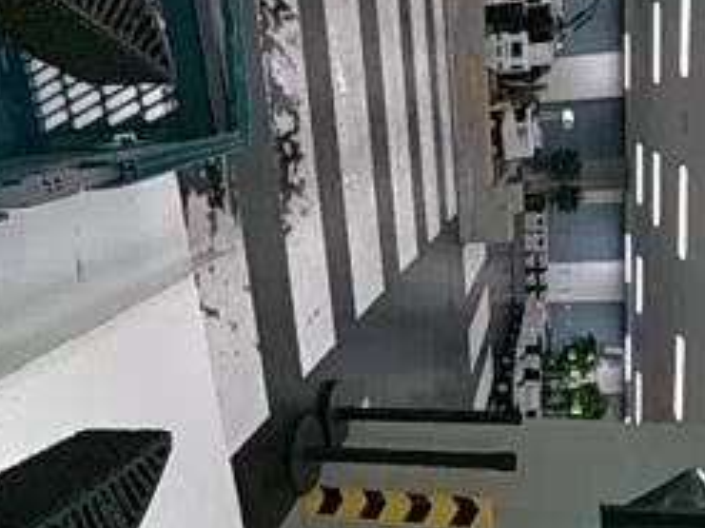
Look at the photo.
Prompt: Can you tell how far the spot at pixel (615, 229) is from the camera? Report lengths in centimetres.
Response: Looks like 1264.7cm.

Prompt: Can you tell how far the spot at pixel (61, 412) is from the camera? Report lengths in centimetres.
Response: Looks like 44.5cm.

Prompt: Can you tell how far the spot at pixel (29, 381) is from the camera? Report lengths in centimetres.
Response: Looks like 42.2cm.

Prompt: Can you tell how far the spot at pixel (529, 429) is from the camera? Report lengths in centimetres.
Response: Looks like 299.2cm.

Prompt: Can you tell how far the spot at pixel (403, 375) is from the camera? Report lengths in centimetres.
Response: Looks like 424.5cm.

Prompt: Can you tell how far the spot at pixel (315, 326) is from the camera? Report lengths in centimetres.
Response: Looks like 279.1cm.

